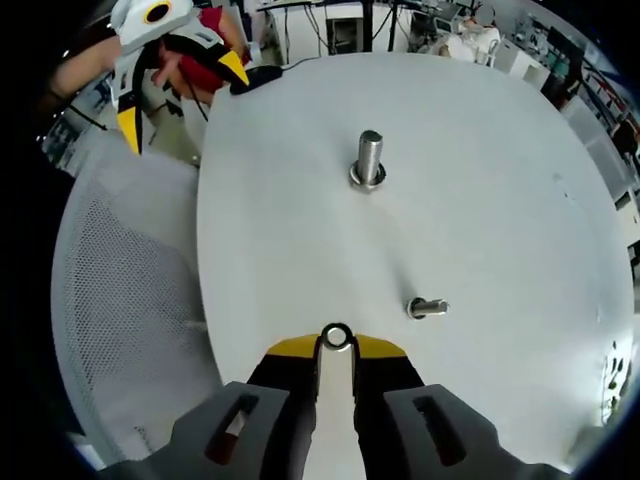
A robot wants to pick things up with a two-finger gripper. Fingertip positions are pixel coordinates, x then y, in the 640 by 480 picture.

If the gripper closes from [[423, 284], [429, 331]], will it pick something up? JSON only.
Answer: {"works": true}

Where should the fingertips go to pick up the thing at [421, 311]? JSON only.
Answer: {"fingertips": [[424, 287], [427, 328]]}

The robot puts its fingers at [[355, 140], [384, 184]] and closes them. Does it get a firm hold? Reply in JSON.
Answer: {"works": true}

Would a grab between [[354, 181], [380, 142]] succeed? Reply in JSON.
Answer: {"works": true}

